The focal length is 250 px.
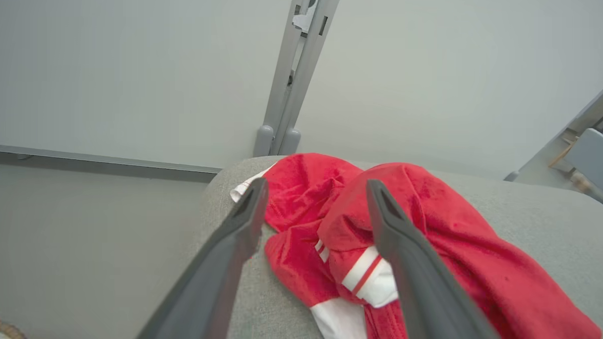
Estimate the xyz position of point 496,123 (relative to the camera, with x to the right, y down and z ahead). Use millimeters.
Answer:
(622, -149, 757)

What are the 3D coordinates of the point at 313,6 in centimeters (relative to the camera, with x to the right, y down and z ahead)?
(2.5, -31.6, 48.7)

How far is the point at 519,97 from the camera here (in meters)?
0.70

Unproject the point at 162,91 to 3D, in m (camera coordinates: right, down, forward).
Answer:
(-0.296, -0.167, 0.537)

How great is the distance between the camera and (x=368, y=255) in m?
0.17

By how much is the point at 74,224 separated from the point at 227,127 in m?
0.41

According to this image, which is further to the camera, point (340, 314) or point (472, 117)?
point (472, 117)

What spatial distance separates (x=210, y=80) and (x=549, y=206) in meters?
0.75

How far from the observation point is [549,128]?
81.3 cm

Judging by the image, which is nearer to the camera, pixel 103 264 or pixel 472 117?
pixel 103 264

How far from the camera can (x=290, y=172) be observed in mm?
313

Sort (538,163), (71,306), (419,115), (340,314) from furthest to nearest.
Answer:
(538,163) → (419,115) → (71,306) → (340,314)

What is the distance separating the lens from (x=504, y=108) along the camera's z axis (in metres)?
0.72

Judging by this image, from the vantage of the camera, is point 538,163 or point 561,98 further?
point 538,163

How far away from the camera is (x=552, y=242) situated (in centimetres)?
35.2

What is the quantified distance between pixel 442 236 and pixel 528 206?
1.268 ft

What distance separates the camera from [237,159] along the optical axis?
68.4 cm

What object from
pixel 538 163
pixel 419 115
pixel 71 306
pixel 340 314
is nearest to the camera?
pixel 340 314

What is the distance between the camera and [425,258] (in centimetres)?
6.7

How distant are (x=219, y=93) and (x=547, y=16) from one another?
79.5cm

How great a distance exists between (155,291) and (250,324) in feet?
1.35

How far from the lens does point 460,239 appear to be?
0.619 ft

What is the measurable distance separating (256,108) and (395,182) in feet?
1.56
